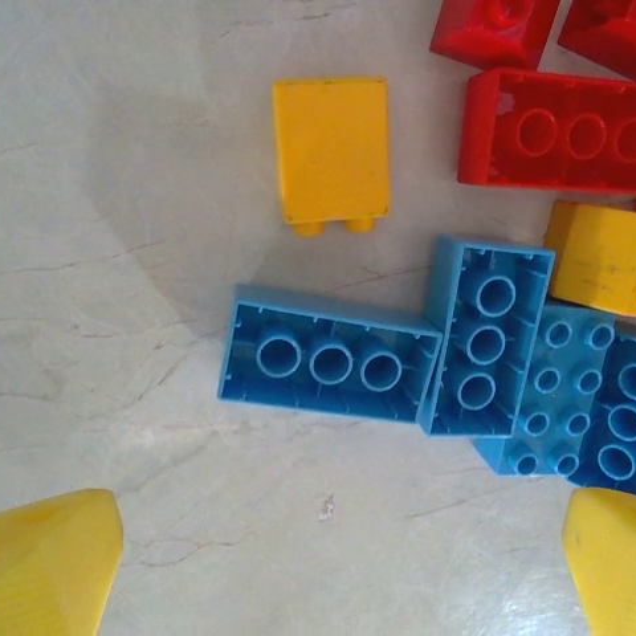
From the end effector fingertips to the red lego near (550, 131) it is 12.2 centimeters.
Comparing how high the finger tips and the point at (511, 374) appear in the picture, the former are lower.
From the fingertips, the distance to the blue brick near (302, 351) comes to 7.2 centimeters.
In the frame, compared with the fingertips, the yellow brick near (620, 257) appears higher.
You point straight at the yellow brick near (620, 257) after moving 8.8 centimeters right and 1.9 centimeters up.
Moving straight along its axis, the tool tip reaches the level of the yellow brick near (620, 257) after 8.6 centimeters.
